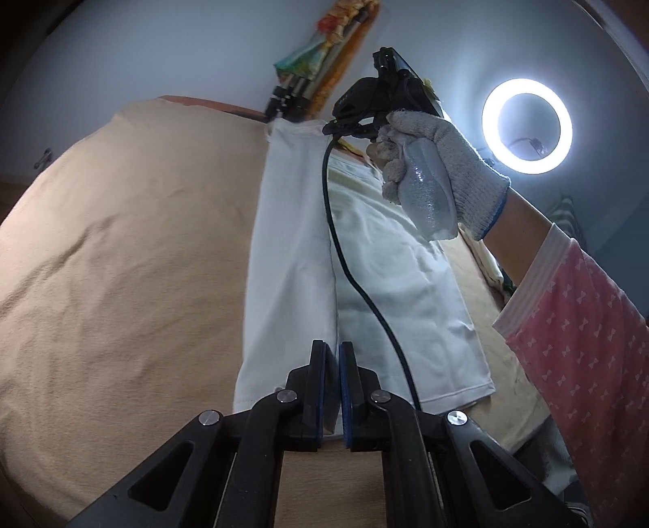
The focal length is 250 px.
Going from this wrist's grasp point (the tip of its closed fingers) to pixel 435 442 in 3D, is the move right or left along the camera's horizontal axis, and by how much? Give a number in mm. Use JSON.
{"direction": "right", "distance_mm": 33}

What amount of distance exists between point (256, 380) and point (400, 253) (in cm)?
24.5

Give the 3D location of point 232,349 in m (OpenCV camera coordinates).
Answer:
(-0.062, 0.045, 0.151)

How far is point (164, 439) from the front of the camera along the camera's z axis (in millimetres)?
96

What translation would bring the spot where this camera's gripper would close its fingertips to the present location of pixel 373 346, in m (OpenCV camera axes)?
(0.040, 0.022, 0.075)

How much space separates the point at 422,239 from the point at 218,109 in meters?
0.441

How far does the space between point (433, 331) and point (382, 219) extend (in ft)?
0.565

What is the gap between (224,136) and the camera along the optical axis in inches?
11.58

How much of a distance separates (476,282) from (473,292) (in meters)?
0.044

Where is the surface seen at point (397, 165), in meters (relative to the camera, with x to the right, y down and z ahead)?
(0.066, -0.107, 0.208)

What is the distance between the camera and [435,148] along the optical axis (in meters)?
0.192

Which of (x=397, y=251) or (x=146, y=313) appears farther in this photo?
(x=397, y=251)

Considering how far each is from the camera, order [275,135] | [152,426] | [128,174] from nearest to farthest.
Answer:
[152,426] < [128,174] < [275,135]

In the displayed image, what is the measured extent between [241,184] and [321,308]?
0.179 metres

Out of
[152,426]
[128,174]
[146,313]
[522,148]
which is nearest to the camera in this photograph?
[152,426]

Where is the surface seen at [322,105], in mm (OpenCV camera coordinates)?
(-9, -344, 404)

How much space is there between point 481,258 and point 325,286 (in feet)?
1.473

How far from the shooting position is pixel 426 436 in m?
0.060

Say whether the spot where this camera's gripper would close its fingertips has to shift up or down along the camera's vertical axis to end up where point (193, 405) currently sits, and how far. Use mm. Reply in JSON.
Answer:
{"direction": "down", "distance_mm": 39}

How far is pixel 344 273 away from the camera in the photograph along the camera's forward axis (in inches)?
9.44

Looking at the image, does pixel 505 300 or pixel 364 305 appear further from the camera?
pixel 505 300

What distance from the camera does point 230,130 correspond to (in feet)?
1.023

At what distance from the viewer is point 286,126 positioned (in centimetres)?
34.7

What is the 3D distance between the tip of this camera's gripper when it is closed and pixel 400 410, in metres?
0.068

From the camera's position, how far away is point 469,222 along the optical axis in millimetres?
192

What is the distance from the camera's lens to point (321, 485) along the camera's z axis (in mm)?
121

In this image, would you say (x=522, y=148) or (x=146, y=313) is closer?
(x=146, y=313)
